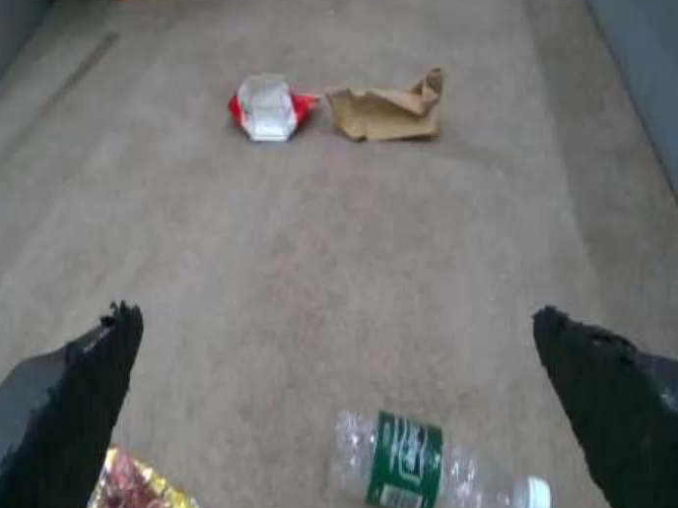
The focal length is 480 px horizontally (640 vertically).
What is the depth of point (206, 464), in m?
0.47
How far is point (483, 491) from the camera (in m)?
0.39
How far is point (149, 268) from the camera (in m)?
0.65
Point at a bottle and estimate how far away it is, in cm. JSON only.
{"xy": [392, 460], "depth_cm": 37.9}
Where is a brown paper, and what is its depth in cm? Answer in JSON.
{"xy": [366, 113], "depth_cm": 77.2}
